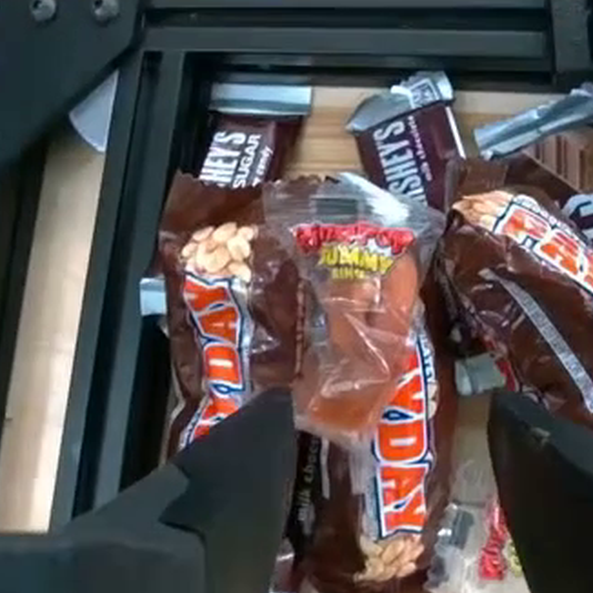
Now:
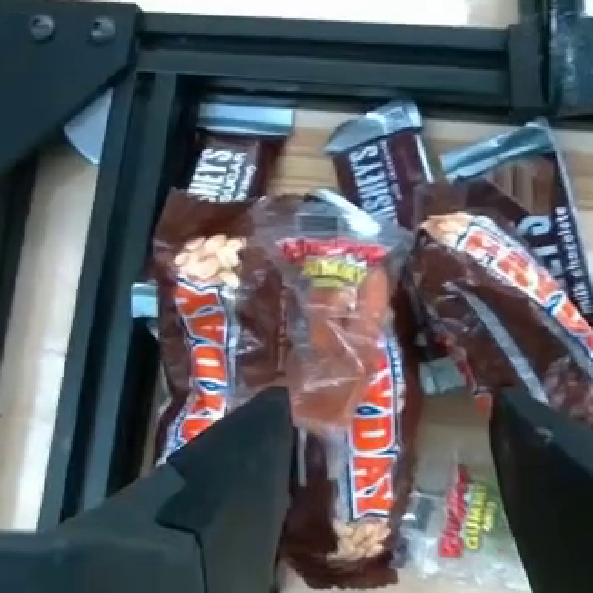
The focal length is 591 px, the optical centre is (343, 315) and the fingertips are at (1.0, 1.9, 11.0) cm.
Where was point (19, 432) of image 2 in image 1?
[31, 436]
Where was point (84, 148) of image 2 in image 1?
[89, 135]
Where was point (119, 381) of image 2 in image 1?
[129, 383]
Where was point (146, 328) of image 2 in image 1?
[157, 326]
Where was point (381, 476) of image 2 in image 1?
[413, 488]
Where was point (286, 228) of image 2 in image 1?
[301, 213]
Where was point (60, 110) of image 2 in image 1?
[64, 95]
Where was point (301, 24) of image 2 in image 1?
out of view
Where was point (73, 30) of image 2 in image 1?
[75, 9]
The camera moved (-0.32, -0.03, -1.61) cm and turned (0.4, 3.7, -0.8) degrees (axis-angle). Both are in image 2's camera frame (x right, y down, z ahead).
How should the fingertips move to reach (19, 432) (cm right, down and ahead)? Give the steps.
Same point in image 1: (31, 436)
Lens distortion: small
Without the rotation = (31, 436) rotated by (-0.4, -3.7, 0.8) degrees = (-22, 440)
Disparity in x = -22 - 19 = -41 px
Pixels from centre = -22 - 343 = -365 px
Depth = (focal length * move right - pixels from centre * move ahead) / disparity = (591 * (-0.32) - (-365) * (-1.61)) / (-41) = (-189.12 - 587.65) / (-41) = -776.77 / (-41) = 18.9 cm
Right of the camera = (x - centre x) * depth / focal length = (19 - 343) * 18.9 / 591 = -10.4 cm
Down from the camera = (y - centre y) * depth / focal length = (432 - 315) * 18.9 / 591 = 3.7 cm
From the fingertips = (right, down, depth) - fingertips = (-10.4, 3.7, 18.9) - (1.0, 1.9, 11.0) = (-11.4, 1.8, 7.9) cm
Between the fingers? no
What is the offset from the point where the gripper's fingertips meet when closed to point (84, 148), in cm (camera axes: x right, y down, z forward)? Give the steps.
Same point in image 1: (89, 135)
Lens distortion: small
Without the rotation = (89, 135) rotated by (-0.4, -3.7, 0.8) degrees = (46, 130)
Disparity in x = 46 - 84 = -38 px
Pixels from centre = 46 - 343 = -297 px
Depth = (focal length * move right - pixels from centre * move ahead) / disparity = (591 * (-0.32) - (-297) * (-1.61)) / (-38) = (-189.12 - 478.17) / (-38) = -667.29 / (-38) = 17.6 cm
Right of the camera = (x - centre x) * depth / focal length = (84 - 343) * 17.6 / 591 = -7.7 cm
Down from the camera = (y - centre y) * depth / focal length = (148 - 315) * 17.6 / 591 = -5.0 cm
From the fingertips = (right, down, depth) - fingertips = (-7.7, -5.0, 17.6) - (1.0, 1.9, 11.0) = (-8.7, -6.9, 6.6) cm
Between the fingers? no
